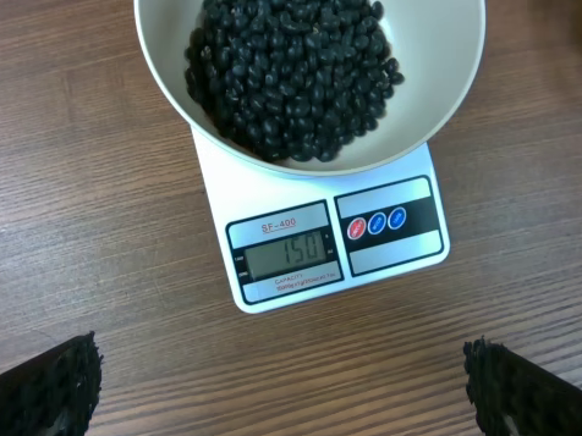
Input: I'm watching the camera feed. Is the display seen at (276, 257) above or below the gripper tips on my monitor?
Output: above
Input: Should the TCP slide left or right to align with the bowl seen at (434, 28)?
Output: right
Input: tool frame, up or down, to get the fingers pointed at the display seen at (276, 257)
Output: down
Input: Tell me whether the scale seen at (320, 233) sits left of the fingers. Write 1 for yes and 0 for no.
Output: 0
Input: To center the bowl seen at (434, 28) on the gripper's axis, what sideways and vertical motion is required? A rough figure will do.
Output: right 8 centimeters; up 7 centimeters
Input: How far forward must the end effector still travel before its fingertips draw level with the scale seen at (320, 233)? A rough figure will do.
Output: 16 centimeters
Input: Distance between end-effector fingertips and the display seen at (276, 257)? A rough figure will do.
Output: 17 centimeters
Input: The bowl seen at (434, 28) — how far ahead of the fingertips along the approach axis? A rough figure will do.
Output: 18 centimeters
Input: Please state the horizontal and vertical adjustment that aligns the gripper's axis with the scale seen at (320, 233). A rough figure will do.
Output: right 2 centimeters; down 5 centimeters
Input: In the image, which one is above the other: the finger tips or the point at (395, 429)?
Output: the finger tips
